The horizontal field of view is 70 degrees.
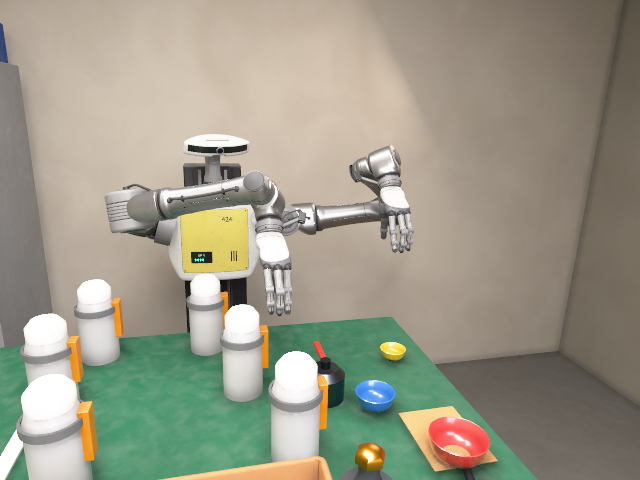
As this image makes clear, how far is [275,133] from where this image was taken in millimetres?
2122

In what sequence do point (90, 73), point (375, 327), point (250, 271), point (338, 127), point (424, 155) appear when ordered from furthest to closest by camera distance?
point (424, 155) > point (338, 127) > point (90, 73) > point (250, 271) > point (375, 327)

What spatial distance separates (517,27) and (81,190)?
7.225ft

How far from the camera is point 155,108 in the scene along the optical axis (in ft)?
6.480

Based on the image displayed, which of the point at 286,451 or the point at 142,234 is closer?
the point at 286,451

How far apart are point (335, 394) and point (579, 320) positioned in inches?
89.80

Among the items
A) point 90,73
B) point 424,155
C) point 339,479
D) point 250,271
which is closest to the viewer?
point 339,479

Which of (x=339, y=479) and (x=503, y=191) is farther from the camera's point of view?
(x=503, y=191)

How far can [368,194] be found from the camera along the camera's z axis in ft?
7.578

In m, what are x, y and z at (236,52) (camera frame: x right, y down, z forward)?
(-0.364, -0.818, 1.991)

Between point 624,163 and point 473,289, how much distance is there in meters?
1.012

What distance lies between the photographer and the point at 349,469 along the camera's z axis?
83.7 centimetres

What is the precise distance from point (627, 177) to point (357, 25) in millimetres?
1594

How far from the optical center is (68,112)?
190.2 centimetres

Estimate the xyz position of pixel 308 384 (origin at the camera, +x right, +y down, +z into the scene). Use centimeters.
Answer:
(-2.0, 25.2, 79.4)

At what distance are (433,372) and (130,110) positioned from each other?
5.329 feet

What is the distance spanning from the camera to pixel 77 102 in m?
1.900

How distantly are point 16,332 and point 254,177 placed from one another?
1.234 m

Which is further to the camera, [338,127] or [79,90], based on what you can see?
[338,127]

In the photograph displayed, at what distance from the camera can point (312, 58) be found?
2.071 m

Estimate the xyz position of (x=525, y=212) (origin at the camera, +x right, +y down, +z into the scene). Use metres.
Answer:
(1.152, -0.154, 2.557)

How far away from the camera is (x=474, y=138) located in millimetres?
2363

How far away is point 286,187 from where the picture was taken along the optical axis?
7.225ft
